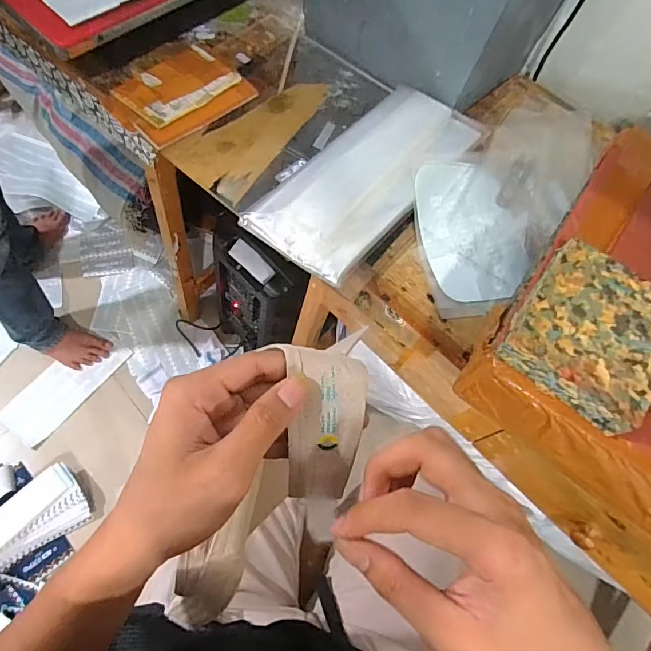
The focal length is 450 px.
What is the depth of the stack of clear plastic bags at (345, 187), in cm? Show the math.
Opposite edges: (436, 99), (283, 255)
True size ~ 29.6 cm
Apparent size = sqrt((436 - 283)**2 + (255 - 99)**2) = 219 px
Distance from the camera = focal length * true size / apparent size = 450 * 29.6 / 219 = 60.8 cm
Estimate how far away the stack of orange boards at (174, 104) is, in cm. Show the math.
Opposite edges: (123, 124), (225, 63)
True size ~ 17.4 cm
Apparent size = sqrt((225 - 123)**2 + (124 - 63)**2) = 119 px
Distance from the camera = focal length * true size / apparent size = 450 * 17.4 / 119 = 65.8 cm
